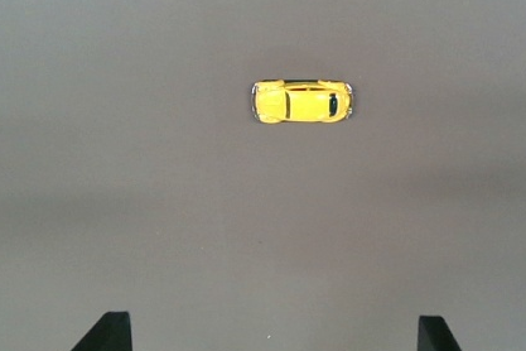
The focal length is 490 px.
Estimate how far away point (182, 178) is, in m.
0.593
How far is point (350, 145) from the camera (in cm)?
58.2
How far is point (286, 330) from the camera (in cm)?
65.7
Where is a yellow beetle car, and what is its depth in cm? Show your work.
Location: (305, 101)
Opposite edges: (251, 101), (352, 101)
Size in pixels = 352 - 251 = 101 px
Real size ≈ 11.2 cm
Distance = focal length * real size / size in pixels = 490 * 11.2 / 101 = 54.3 cm
